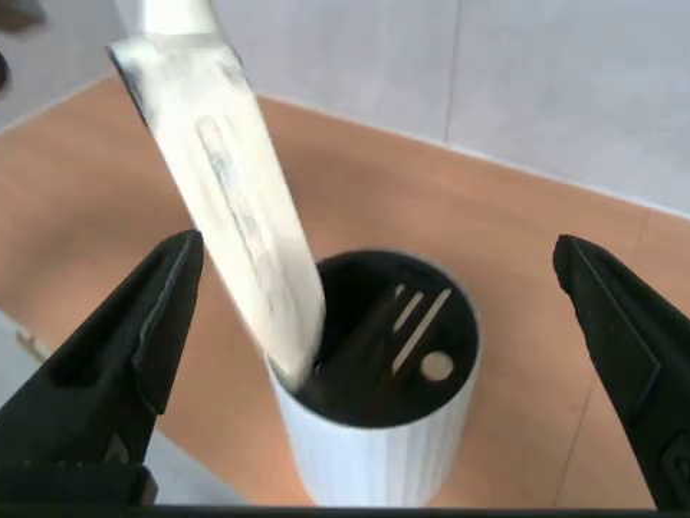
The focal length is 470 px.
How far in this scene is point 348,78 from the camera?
732 millimetres

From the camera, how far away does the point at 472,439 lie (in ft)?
1.402

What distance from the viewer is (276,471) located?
42.7 centimetres

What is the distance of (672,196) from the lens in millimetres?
571

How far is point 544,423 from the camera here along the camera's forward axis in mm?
431

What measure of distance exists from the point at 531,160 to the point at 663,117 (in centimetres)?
16.4

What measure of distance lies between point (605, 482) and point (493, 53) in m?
0.481

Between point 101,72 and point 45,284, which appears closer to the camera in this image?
point 45,284

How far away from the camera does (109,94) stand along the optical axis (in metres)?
1.018

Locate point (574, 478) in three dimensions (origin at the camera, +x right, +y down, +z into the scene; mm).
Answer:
(195, 187, 396)

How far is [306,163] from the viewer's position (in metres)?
0.744

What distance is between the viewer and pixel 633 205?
608 mm

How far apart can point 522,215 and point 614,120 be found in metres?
0.152

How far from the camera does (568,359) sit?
0.472 meters

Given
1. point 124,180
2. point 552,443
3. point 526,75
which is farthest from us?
point 124,180

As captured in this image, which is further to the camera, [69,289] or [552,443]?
[69,289]

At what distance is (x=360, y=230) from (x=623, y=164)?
0.339 metres

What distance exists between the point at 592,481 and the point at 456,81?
0.493 meters

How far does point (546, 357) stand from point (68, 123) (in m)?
0.990

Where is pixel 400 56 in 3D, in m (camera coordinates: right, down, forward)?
(0.077, -0.282, 0.654)

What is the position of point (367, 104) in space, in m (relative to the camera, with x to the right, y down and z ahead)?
(0.036, -0.246, 0.745)

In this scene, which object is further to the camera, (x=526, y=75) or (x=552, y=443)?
(x=526, y=75)

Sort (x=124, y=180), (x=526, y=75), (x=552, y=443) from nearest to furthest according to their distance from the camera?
(x=552, y=443)
(x=526, y=75)
(x=124, y=180)
